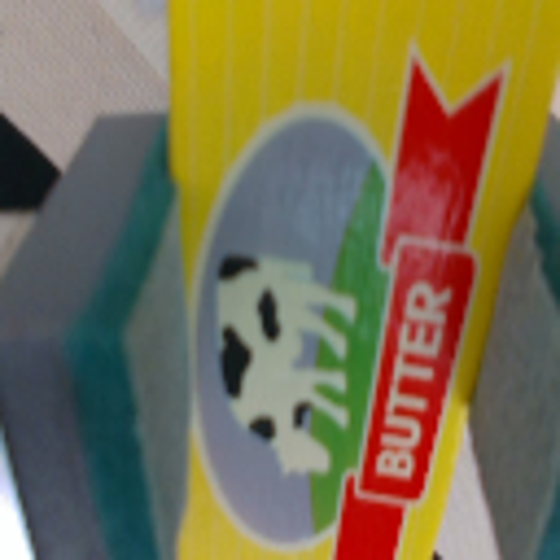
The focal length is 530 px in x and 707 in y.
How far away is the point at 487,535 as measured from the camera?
0.23m

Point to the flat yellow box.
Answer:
[330, 199]
